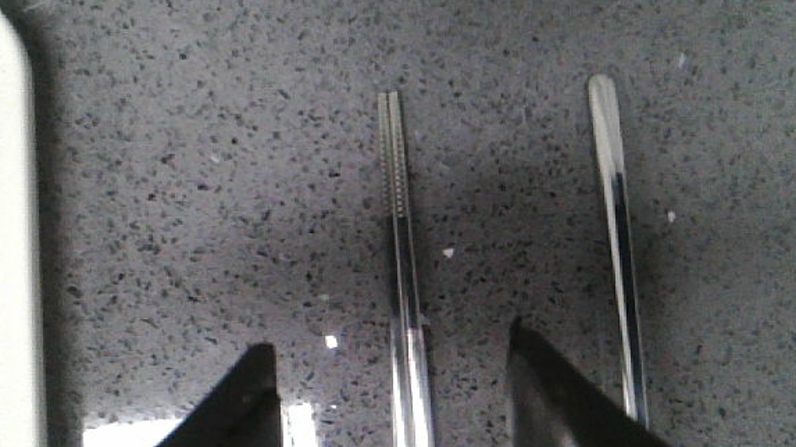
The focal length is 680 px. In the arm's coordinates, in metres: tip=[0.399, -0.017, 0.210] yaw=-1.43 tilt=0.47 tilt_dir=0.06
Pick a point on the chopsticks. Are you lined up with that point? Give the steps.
Chopsticks: pixel (409, 342)
Spot straight below the gripper: (384, 336)
Gap right in the image ≈ 0.007 m
Gap up in the image ≈ -0.001 m
Image right, in the arm's axes = (cos(yaw), sin(yaw)) = (cos(-1.43), sin(-1.43)) = (0.140, -0.990)
Image up, in the arm's axes = (-sin(yaw), cos(yaw)) = (0.990, 0.140)
Move = gap right * image right + gap up * image up = 0.007 * (0.140, -0.990) + (-0.001) * (0.990, 0.140) = (0.000, -0.007) m
New position = tip + move = (0.399, -0.017) + (0.000, -0.007) = (0.399, -0.024) m
Distance to move = sqrt(0.000^2 + (-0.007)^2) = 0.007 m
Lined up (within 0.02 m)? 0.007 < 0.02, so yes
